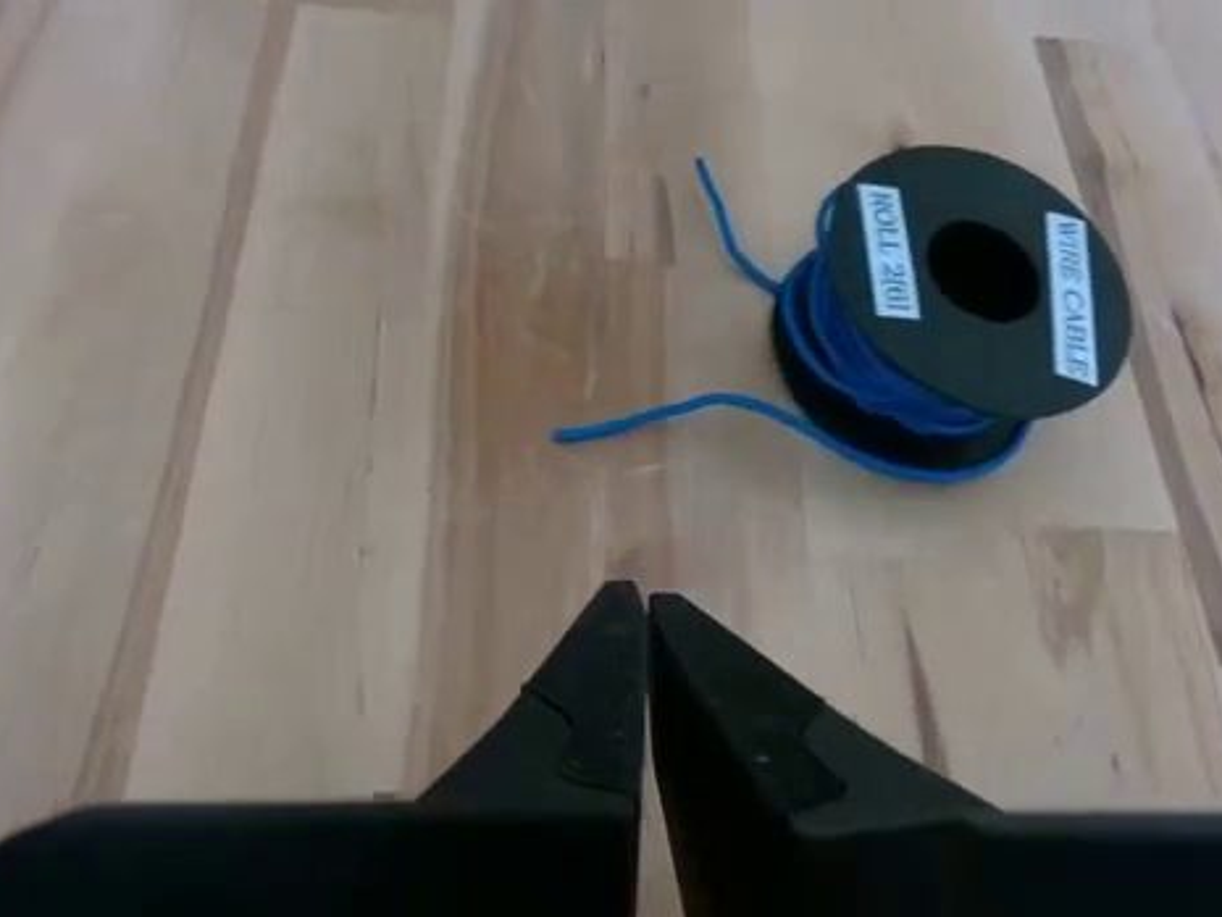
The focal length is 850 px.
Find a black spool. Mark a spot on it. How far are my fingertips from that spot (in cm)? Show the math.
Where the fingertips would meet: pixel (649, 623), depth: about 10.9 cm
Black spool: pixel (997, 250), depth: about 18.1 cm
Forward = object depth - fingertip depth = 18.1 - 10.9 = 7.2 cm
Right of the fingertips: about 8.1 cm
Down from the fingertips: about -6.7 cm
Distance = sqrt(forward^2 + right^2 + down^2) = sqrt(7.2^2 + 8.1^2 + (-6.7)^2) = 12.7 cm
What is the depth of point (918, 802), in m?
0.06
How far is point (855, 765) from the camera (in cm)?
6.3
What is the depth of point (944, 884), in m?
0.04
